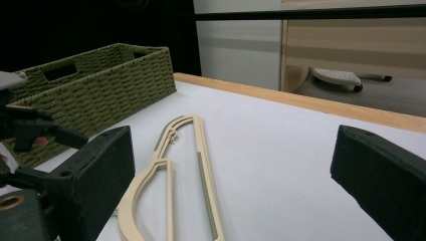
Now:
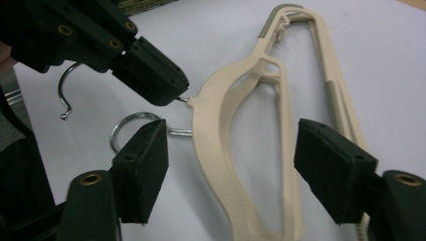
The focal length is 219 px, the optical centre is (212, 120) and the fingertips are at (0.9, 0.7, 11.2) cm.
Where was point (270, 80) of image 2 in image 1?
[163, 167]
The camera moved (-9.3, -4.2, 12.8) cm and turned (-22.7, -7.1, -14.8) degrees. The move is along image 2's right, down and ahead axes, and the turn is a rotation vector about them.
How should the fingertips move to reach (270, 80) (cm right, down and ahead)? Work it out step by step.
In image 1: (163, 167)
Lens distortion: small
Corrected for the turn = (163, 167) rotated by (22.7, 7.1, 14.8) degrees = (192, 69)
Parallax in x = 192 - 270 = -78 px
Pixels from centre = 192 - 212 = -20 px
Depth = (focal length × move right - pixels from centre × move ahead) / parallax = (219 × (-9.3) - (-20) × 12.8) / (-78) = (-2036.7 - (-256)) / (-78) = -1780.7 / (-78) = 22.8 cm
Right of the camera = (x - centre x) × depth / focal length = (270 - 212) × 22.8 / 219 = 6.0 cm
Down from the camera = (y - centre y) × depth / focal length = (80 - 120) × 22.8 / 219 = -4.2 cm
From the fingertips = (right, down, depth) - fingertips = (6.0, -4.2, 22.8) - (0.9, 0.7, 11.2) = (5.1, -4.9, 11.6) cm
Would closing now pinch that exact spot? no
